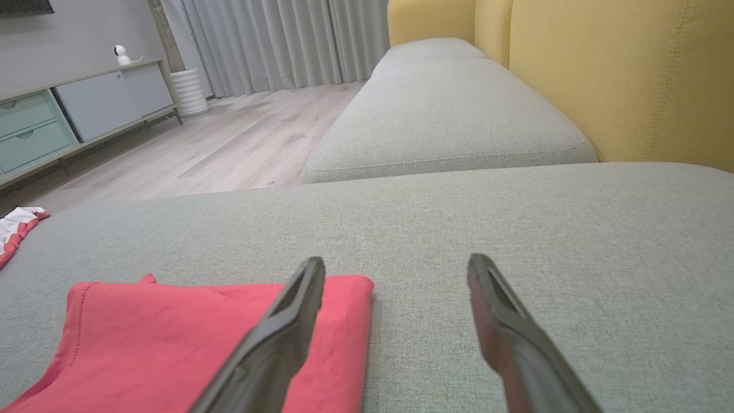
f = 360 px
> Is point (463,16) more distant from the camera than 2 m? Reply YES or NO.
YES
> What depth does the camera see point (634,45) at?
Approximately 0.53 m.
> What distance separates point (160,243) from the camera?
Around 0.39 m.
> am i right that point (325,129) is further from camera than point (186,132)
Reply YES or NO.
NO
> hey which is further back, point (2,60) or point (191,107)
My answer is point (191,107).
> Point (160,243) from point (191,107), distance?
Roughly 3.30 m in a straight line.
